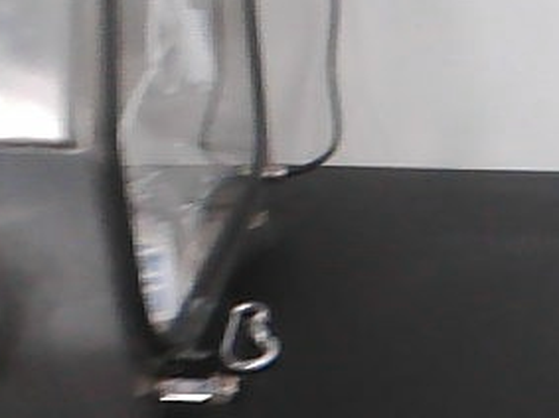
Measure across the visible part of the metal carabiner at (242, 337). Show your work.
Real size ≈ 4.1 cm
Edge pixels: (224, 337), (275, 337)
Size in pixels = 275 - 224 = 51 px
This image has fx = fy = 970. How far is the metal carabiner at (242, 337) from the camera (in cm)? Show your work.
Depth = focal length × real size / size in pixels = 970 × 4.1 / 51 = 78.0 cm
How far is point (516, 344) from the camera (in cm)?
74.8
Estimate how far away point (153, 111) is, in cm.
74.8
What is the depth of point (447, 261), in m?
0.872
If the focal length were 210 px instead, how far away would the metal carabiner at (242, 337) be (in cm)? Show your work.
Depth = focal length × real size / size in pixels = 210 × 4.1 / 51 = 16.9 cm
